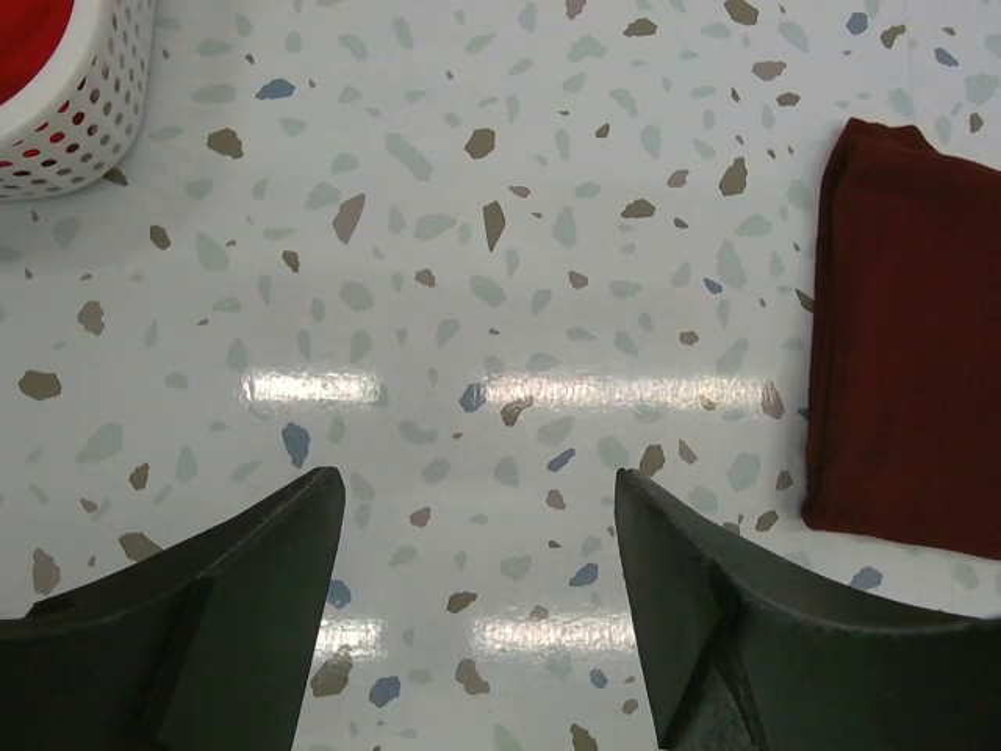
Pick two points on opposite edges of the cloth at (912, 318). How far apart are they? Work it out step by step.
True size ≈ 22.7 cm
Edges: (901, 542), (921, 137)
Size in pixels = √((921 − 901)² + (542 − 137)²) = 405 px
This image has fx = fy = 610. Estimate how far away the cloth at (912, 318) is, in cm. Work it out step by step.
Depth = focal length × true size / size in pixels = 610 × 22.7 / 405 = 34.2 cm
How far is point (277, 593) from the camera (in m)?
0.105
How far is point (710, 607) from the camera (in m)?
0.082
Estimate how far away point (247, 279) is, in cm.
30.2
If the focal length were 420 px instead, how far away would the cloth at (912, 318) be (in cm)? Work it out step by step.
Depth = focal length × true size / size in pixels = 420 × 22.7 / 405 = 23.5 cm
